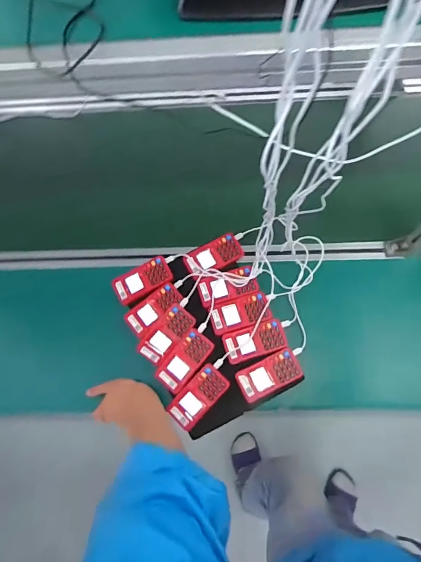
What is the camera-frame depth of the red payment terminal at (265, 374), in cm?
68.4
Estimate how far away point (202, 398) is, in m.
0.66
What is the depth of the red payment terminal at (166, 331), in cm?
70.7
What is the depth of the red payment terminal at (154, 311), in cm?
73.4
